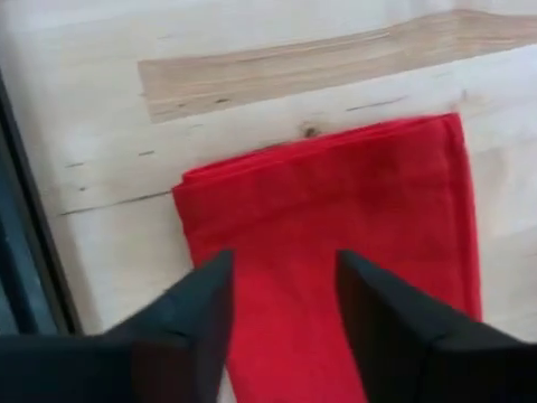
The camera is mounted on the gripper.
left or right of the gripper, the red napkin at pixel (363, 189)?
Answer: right
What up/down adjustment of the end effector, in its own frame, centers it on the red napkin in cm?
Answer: up 0.5cm
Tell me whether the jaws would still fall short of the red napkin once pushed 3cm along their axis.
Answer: yep
